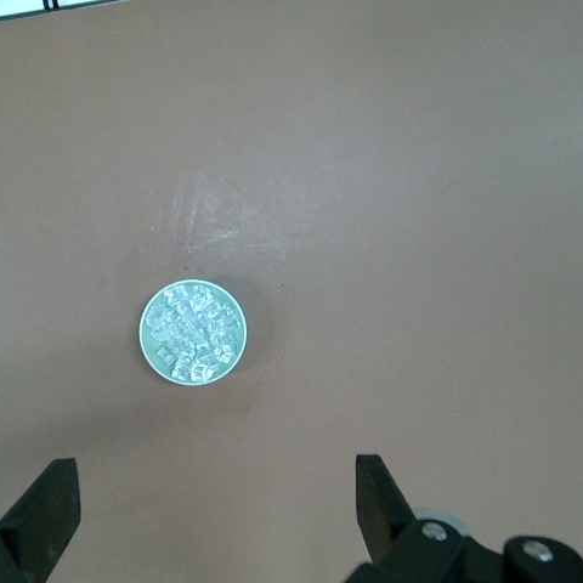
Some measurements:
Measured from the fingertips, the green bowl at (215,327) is 44 cm away.
